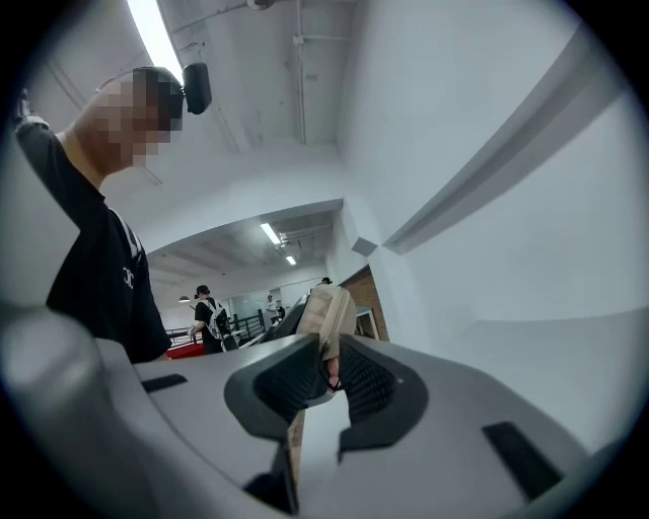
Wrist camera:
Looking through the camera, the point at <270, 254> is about 5.22m away.
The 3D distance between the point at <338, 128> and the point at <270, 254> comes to 4.46m.
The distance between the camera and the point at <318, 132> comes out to 1.70m.
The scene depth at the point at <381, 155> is 1.01m.
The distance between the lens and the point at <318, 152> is 1.83m.
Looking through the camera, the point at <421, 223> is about 1.00m away.
